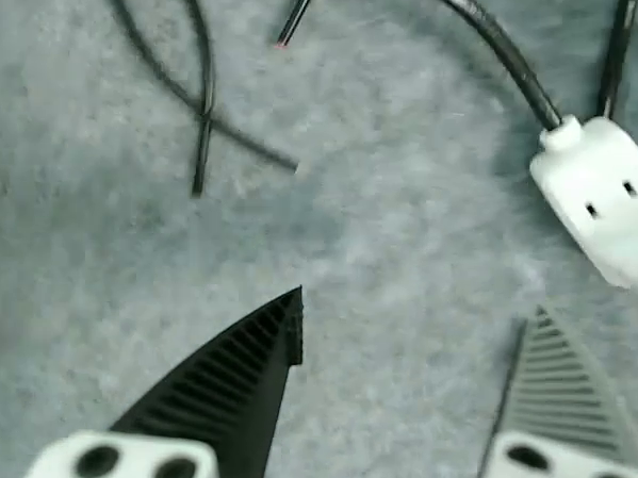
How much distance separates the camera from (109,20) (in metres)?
0.158

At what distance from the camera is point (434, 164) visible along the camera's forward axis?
0.166 meters

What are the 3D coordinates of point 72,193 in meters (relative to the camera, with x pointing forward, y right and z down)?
(0.179, -0.091, -0.017)

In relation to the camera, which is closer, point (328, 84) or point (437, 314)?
point (328, 84)

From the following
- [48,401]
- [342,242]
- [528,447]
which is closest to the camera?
[528,447]

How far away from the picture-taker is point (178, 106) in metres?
0.166

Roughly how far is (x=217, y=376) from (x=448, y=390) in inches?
5.10

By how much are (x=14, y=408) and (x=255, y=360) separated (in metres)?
0.174

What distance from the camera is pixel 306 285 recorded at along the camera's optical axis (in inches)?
7.29

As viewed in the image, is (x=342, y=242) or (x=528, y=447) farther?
(x=342, y=242)

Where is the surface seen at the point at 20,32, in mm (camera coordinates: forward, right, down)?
(162, -100, -69)

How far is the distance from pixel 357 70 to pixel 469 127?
0.137ft

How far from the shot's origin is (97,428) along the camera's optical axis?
0.217 m

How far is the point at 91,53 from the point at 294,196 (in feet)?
0.272

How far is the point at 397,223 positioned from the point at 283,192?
4.3 centimetres

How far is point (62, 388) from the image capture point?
21.1cm

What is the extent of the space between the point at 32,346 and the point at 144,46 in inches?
5.25

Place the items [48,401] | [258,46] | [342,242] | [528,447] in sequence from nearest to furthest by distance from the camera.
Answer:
[528,447] < [258,46] < [342,242] < [48,401]

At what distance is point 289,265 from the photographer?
183 millimetres

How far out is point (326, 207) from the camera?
0.174m

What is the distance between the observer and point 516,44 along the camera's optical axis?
5.96 inches

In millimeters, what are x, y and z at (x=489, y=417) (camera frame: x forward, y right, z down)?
(202, 71, 74)

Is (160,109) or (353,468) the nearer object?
(160,109)
